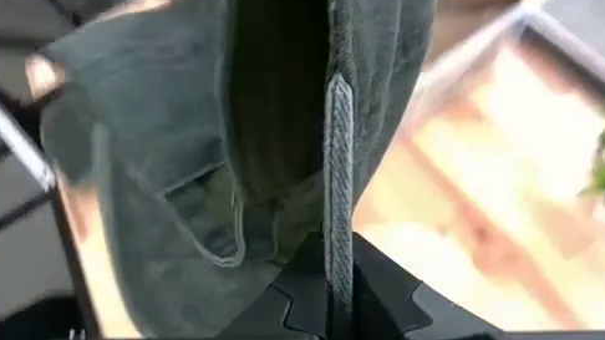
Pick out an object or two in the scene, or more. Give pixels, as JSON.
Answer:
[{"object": "hat", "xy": [278, 111]}]

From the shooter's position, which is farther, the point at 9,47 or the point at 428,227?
the point at 9,47

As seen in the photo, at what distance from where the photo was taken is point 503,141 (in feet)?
1.745

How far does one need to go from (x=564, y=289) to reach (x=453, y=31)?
32.8 cm

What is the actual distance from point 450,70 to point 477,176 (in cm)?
16.1

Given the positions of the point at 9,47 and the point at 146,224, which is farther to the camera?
the point at 9,47

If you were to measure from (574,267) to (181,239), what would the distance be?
18.08 inches

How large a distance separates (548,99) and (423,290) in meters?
0.576

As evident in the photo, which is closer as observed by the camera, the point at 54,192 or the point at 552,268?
the point at 552,268

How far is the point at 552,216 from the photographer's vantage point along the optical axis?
0.479 meters

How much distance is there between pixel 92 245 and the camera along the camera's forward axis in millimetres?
594

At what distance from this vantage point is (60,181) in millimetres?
659

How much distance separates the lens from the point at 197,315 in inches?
6.78

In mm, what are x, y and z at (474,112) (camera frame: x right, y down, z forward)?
(237, -78, 558)

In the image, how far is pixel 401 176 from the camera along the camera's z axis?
542 millimetres

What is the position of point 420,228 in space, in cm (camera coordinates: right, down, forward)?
(14.8, 7.4, 50.6)

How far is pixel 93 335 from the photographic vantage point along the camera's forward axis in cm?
53.3

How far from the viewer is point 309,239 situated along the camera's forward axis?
3.90 inches
